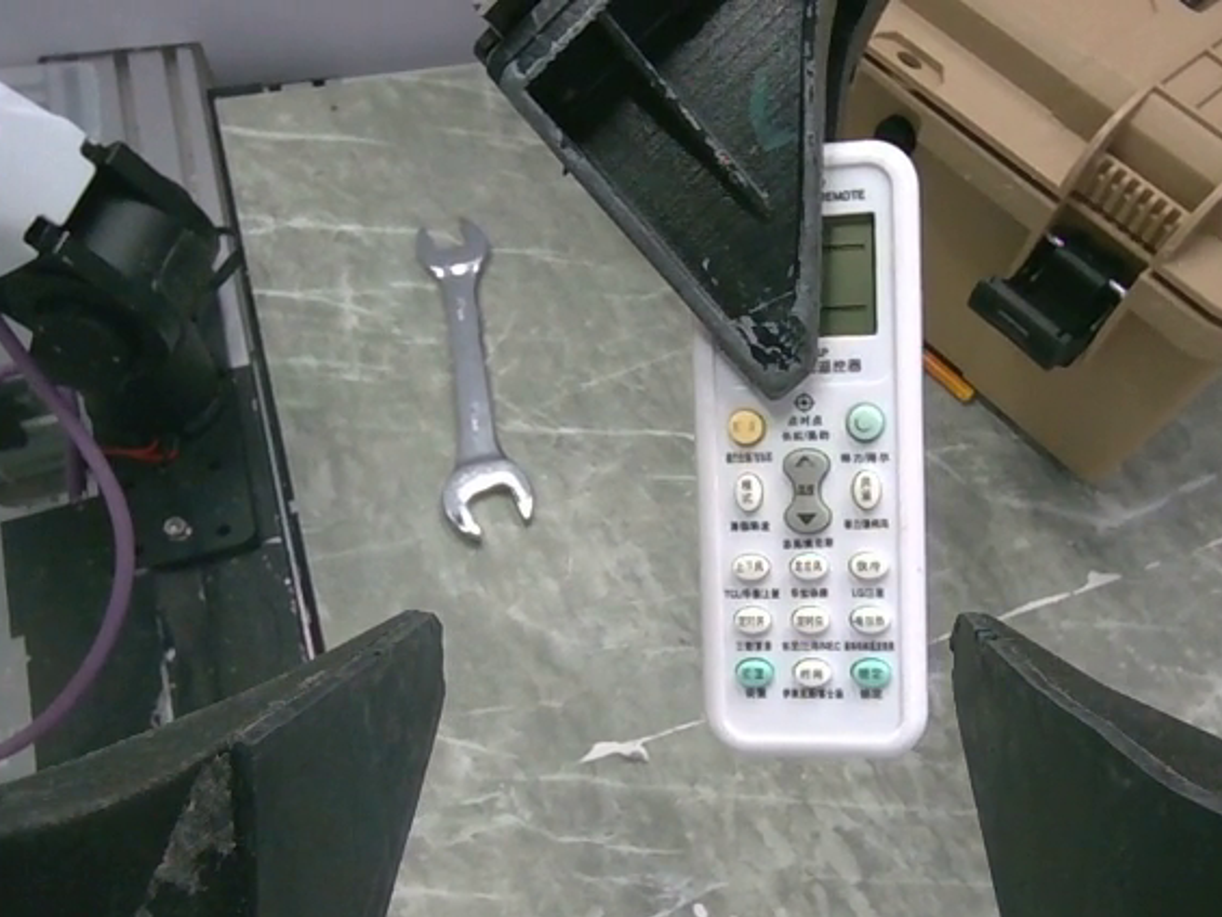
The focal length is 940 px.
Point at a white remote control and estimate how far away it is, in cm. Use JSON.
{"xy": [809, 459], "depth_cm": 19.8}
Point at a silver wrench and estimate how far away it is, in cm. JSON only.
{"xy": [485, 474], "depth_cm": 51.5}
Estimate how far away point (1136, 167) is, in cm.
42.2
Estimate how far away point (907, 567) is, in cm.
19.8
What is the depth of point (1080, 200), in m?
0.441
